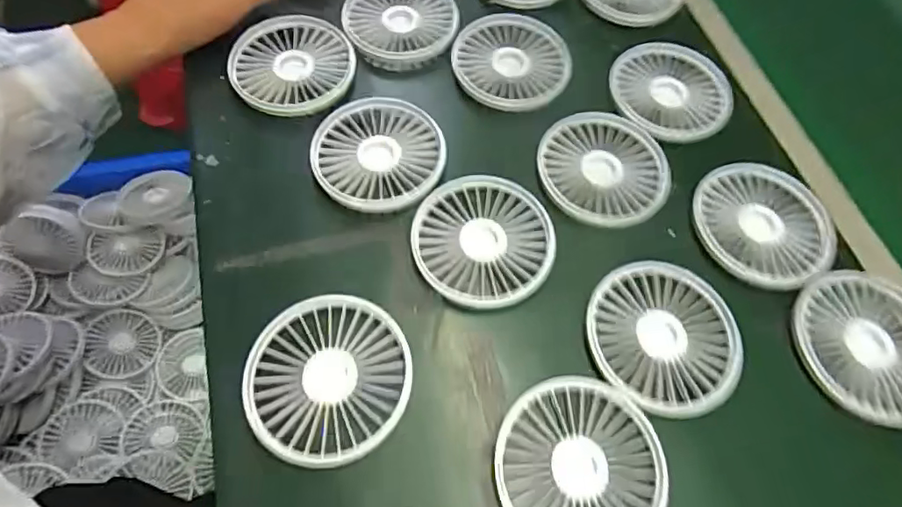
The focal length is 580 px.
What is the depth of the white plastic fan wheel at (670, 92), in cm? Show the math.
Edge pixels: (609, 92), (733, 93)
Physical size ≈ 9.5 cm
Apparent size = √((733 − 609)² + (93 − 92)²) = 124 px
Depth = focal length × physical size ÷ apparent size = 580 × 9.5 ÷ 124 = 44.4 cm
